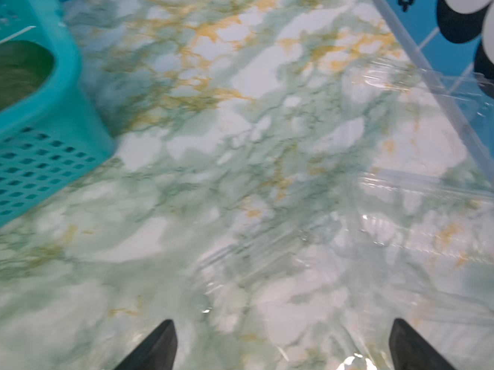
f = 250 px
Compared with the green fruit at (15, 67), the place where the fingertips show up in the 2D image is lower.
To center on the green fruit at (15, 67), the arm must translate left.
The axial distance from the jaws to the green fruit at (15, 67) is 5.6 in.
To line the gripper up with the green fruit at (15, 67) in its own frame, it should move 7.8 in left and 3.2 in up.
